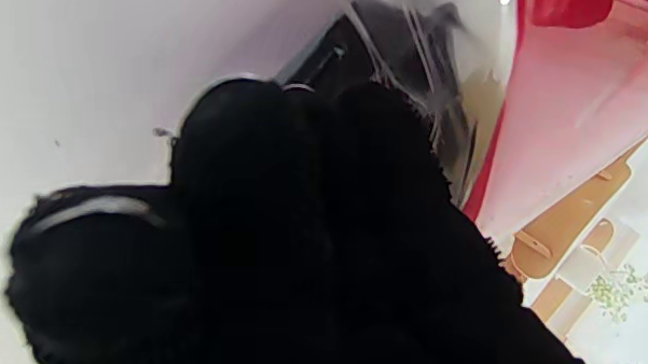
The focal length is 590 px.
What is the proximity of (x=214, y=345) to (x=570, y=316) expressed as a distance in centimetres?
57.5

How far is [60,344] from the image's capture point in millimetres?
75

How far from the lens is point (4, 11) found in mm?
144

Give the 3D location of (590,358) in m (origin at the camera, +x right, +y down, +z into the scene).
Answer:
(0.260, 0.173, 0.559)

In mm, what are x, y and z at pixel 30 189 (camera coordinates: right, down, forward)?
(-80, 1, 185)

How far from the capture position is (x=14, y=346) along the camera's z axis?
0.746 feet

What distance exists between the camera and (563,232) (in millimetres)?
610

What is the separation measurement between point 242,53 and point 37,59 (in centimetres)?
6.6

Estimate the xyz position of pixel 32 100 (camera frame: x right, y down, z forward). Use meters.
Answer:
(-0.072, -0.022, 0.165)

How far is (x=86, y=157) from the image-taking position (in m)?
0.192

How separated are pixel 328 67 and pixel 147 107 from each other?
2.86 inches

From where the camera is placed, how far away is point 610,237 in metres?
0.594

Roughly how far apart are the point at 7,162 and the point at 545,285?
0.536 m

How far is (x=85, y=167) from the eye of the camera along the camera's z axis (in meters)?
0.194

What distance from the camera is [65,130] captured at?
7.04 inches

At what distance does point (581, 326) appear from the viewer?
1.872 ft
